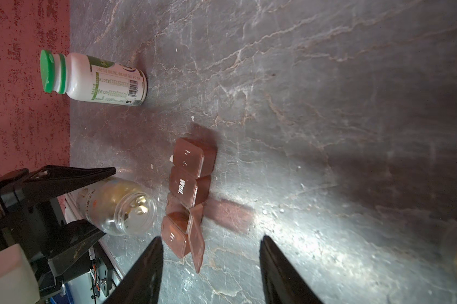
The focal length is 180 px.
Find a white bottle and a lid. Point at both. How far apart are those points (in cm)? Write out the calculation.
White bottle: pixel (93, 80), depth ≈ 20.8 cm
Lid: pixel (196, 240), depth ≈ 15.6 cm
Offset across the image ≈ 18.8 cm
Depth offset = 20.8 - 15.6 = 5.2 cm
Straight-line distance = √(offset across the image² + depth offset²) = √(18.8² + 5.2²) = 19.5 cm
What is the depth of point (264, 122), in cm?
14.7
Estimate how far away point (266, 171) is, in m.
0.15
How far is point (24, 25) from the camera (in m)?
0.50
